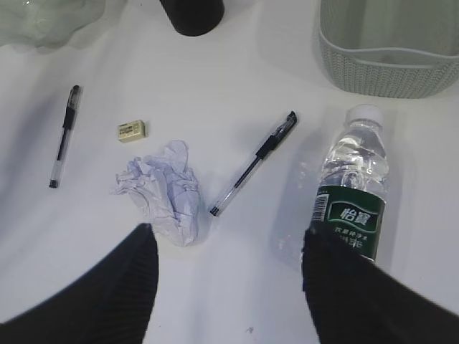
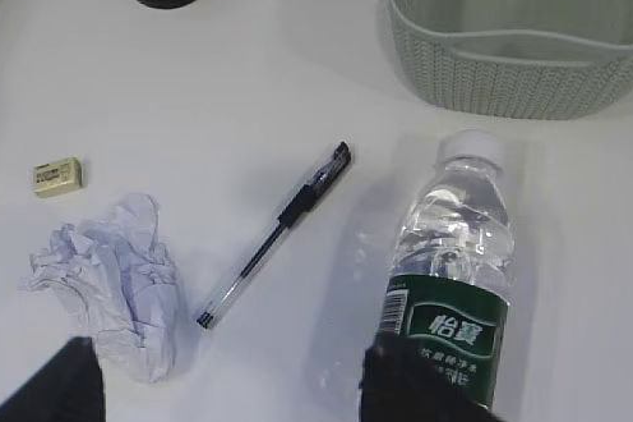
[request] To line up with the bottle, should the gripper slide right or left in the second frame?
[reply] Right.
